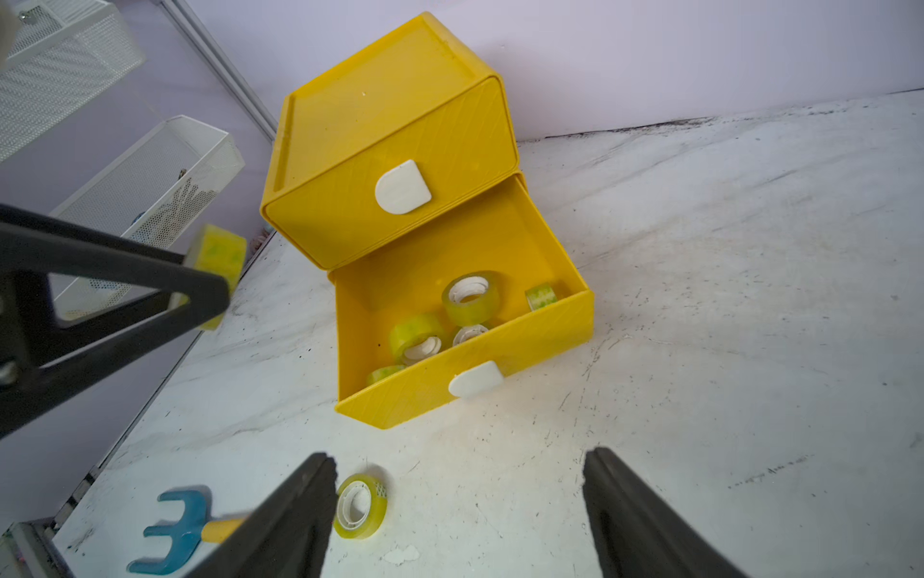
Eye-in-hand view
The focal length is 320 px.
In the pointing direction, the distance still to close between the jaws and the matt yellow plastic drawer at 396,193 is 7.1 inches.
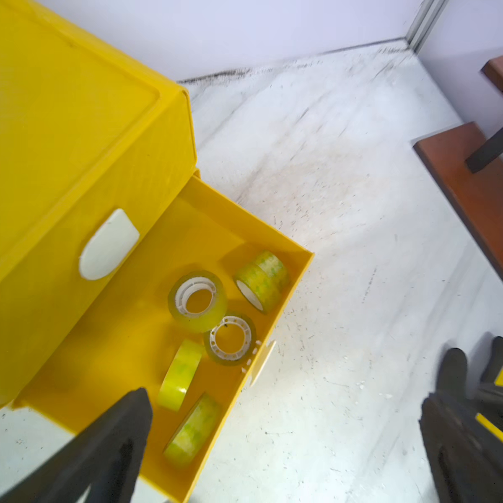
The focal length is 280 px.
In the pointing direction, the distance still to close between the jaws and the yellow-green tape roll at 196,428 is 2.4 inches.
